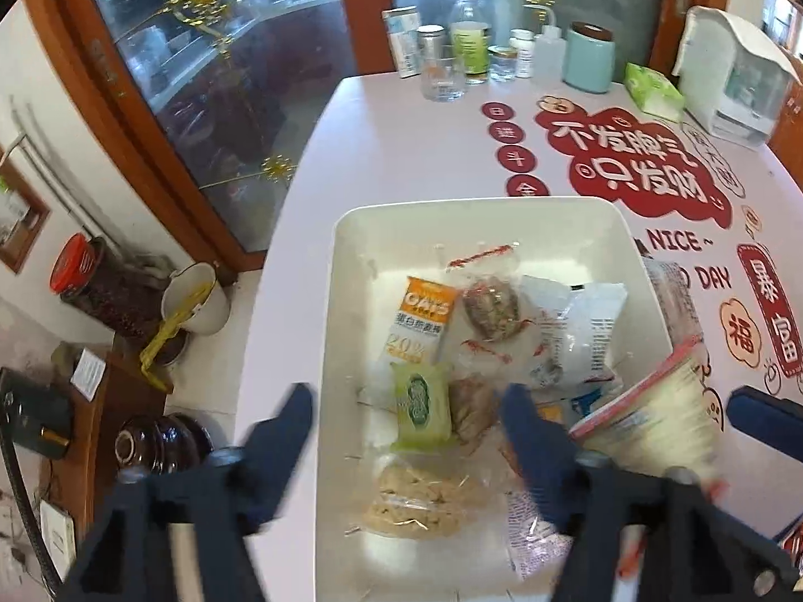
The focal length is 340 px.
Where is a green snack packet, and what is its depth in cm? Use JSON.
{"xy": [420, 386], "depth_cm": 24.7}
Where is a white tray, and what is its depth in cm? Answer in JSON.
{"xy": [383, 592], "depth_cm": 19.4}
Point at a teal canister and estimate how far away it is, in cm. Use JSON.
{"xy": [590, 44], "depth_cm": 42.7}
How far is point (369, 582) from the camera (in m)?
0.202
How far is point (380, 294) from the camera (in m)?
0.333
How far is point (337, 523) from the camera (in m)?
0.191
